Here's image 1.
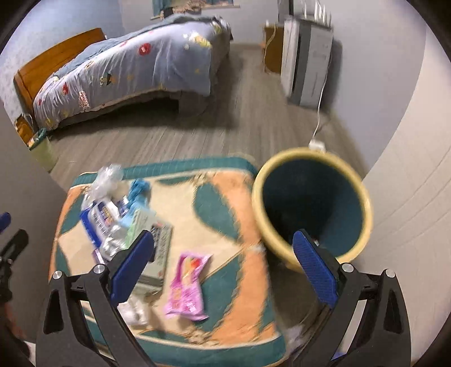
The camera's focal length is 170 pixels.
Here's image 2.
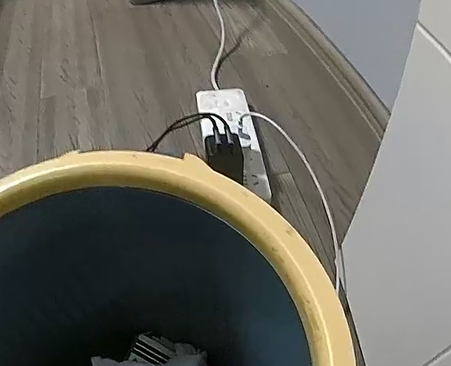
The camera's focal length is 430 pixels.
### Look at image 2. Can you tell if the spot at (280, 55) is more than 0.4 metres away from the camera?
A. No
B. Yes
B. Yes

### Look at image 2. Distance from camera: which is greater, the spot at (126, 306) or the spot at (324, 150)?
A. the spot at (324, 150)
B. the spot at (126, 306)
A. the spot at (324, 150)

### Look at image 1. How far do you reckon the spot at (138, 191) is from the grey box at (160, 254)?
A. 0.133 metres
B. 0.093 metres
A. 0.133 metres

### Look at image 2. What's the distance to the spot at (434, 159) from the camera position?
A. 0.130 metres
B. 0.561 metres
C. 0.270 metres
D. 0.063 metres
C. 0.270 metres

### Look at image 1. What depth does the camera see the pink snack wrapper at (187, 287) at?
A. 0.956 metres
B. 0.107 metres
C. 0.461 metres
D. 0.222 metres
D. 0.222 metres

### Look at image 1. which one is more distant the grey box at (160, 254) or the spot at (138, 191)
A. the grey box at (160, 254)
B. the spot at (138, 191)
B. the spot at (138, 191)

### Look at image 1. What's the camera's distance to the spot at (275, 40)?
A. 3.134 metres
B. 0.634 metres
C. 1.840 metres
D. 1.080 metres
D. 1.080 metres

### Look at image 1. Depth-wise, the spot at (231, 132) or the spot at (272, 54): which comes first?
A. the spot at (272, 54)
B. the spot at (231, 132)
B. the spot at (231, 132)

